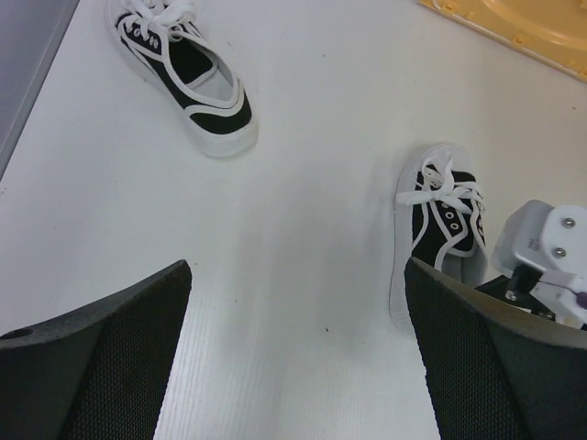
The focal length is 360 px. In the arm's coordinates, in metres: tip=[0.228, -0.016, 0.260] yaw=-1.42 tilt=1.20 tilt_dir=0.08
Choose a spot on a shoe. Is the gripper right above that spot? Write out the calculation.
Shoe: at (438, 201)
Where the gripper would land: (253, 310)
Gap right in the picture ≈ 0.208 m
Gap up in the picture ≈ 0.123 m
Picture right, in the arm's axes = (cos(yaw), sin(yaw)) = (cos(-1.42), sin(-1.42)) = (0.150, -0.989)
Picture up, in the arm's axes = (-sin(yaw), cos(yaw)) = (0.989, 0.150)
Move = gap right · picture right + gap up · picture up = 0.208 · (0.150, -0.989) + 0.123 · (0.989, 0.150) = (0.153, -0.187) m
Goal = tip + move = (0.228, -0.016) + (0.153, -0.187) = (0.381, -0.203) m
Distance to move = √(0.153² + (-0.187)²) = 0.242 m
Lined up (within 0.02 m)? 0.242 ≥ 0.02, so no
